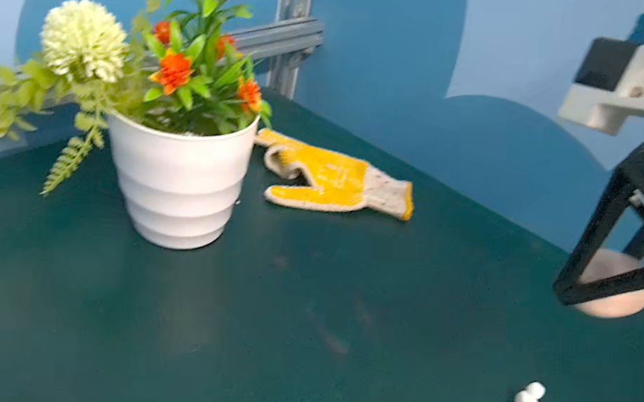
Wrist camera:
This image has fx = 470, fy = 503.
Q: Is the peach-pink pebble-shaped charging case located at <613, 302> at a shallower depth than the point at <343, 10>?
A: yes
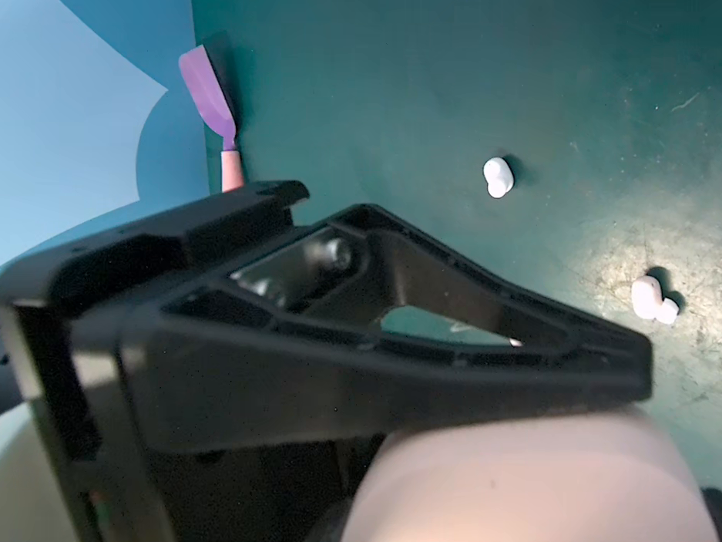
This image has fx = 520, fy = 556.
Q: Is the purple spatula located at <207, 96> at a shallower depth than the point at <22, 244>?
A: yes
